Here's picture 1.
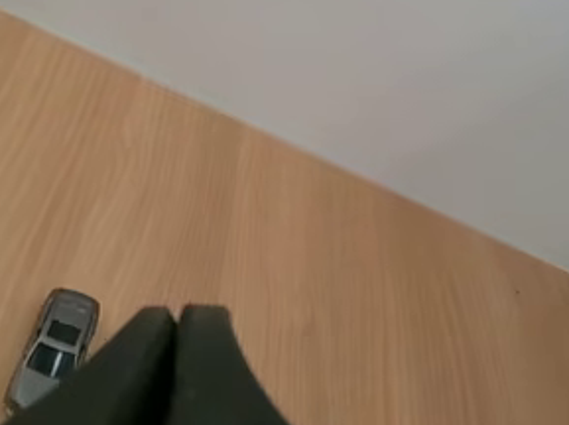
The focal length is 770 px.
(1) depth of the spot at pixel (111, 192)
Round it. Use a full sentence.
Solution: The distance between the lens and the spot at pixel (111, 192) is 45 centimeters.
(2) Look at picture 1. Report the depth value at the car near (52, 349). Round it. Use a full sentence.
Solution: The car near (52, 349) appears at a camera distance of 34 centimeters.
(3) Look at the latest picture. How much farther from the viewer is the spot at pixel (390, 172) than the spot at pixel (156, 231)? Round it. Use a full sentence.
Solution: The depth gap between the spot at pixel (156, 231) and the farther spot at pixel (390, 172) is 15 centimeters.
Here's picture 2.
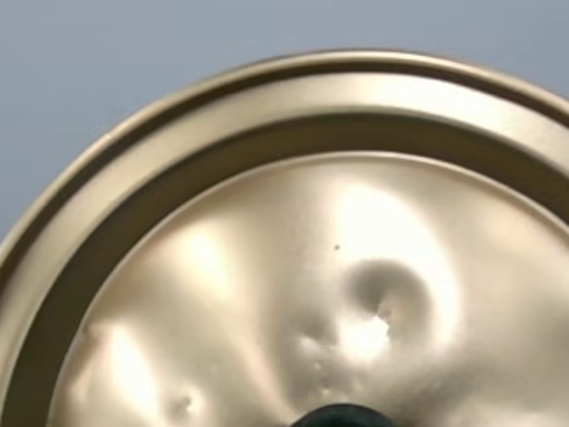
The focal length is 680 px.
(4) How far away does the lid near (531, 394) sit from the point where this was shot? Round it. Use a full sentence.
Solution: The lid near (531, 394) appears at a camera distance of 14 centimeters.
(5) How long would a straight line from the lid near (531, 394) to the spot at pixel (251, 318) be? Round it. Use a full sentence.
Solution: A straight line from the lid near (531, 394) to the spot at pixel (251, 318) would be 6 centimeters long.
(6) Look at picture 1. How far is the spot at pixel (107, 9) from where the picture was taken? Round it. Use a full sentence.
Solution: The spot at pixel (107, 9) has a depth from the camera of 51 centimeters.
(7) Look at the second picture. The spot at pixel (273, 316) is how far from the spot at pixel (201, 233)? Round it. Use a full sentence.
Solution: distance from the spot at pixel (201, 233) to the spot at pixel (273, 316) is roughly 3 centimeters
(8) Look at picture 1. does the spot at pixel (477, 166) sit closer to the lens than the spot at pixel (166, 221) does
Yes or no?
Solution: no
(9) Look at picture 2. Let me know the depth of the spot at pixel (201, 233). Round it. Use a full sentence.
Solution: The spot at pixel (201, 233) appears at a camera distance of 16 centimeters.
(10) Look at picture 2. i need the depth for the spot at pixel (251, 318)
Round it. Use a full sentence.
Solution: Judging by eye, the spot at pixel (251, 318) is 15 centimeters from the camera.
